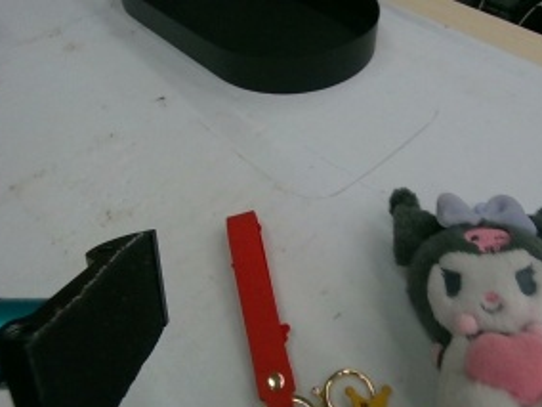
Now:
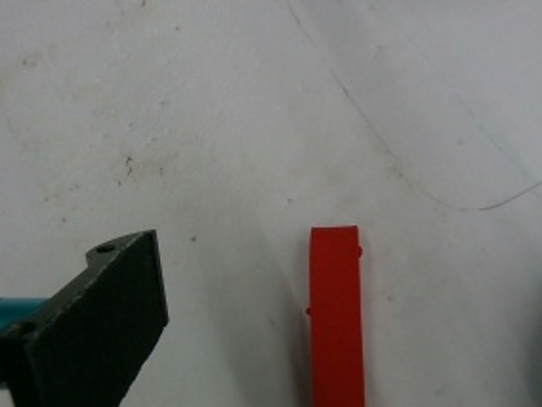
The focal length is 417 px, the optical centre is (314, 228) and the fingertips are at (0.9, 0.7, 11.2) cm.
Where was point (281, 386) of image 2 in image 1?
[221, 311]
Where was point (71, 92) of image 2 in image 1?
[67, 186]
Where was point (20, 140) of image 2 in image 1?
[33, 215]
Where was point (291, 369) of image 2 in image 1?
[225, 301]
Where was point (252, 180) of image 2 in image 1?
[189, 208]
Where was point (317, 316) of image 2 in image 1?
[238, 267]
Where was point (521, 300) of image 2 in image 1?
[363, 237]
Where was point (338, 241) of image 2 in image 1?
[245, 223]
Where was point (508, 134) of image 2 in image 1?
[338, 158]
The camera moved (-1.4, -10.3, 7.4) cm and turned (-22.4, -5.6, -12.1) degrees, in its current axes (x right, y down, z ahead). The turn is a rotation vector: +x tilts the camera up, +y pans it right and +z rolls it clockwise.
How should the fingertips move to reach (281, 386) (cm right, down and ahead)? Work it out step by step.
Match in image 1: (221, 311)
Lens distortion: small
Corrected for the turn = (221, 311) rotated by (22.4, 5.6, 12.1) degrees = (265, 130)
Disparity in y = 130 − 386 = -256 px
Pixels from centre = 130 − 228 = -98 px
Depth = (focal length × move down − pixels from centre × move ahead) / disparity = (417 × (-10.3) − (-98) × 7.4) / (-256) = (-4295.1 − (-725.2)) / (-256) = -3569.9 / (-256) = 13.9 cm
Right of the camera = (x − centre x) × depth / focal length = (281 − 314) × 13.9 / 417 = -1.1 cm
Down from the camera = (y − centre y) × depth / focal length = (386 − 228) × 13.9 / 417 = 5.3 cm
From the fingertips = (right, down, depth) − fingertips = (-1.1, 5.3, 13.9) − (0.9, 0.7, 11.2) = (-2.0, 4.6, 2.7) cm
Between the fingers? no
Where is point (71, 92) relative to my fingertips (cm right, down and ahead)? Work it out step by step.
Match in image 1: (67, 186)
Lens distortion: small
Corrected for the turn = (67, 186) rotated by (22.4, 5.6, 12.1) degrees = (121, -42)
Disparity in y = -42 − 92 = -134 px
Pixels from centre = -42 − 228 = -270 px
Depth = (focal length × move down − pixels from centre × move ahead) / disparity = (417 × (-10.3) − (-270) × 7.4) / (-134) = (-4295.1 − (-1998)) / (-134) = -2297.1 / (-134) = 17.1 cm
Right of the camera = (x − centre x) × depth / focal length = (71 − 314) × 17.1 / 417 = -10.0 cm
Down from the camera = (y − centre y) × depth / focal length = (92 − 228) × 17.1 / 417 = -5.6 cm
From the fingertips = (right, down, depth) − fingertips = (-10.0, -5.6, 17.1) − (0.9, 0.7, 11.2) = (-10.9, -6.3, 5.9) cm
Between the fingers? no
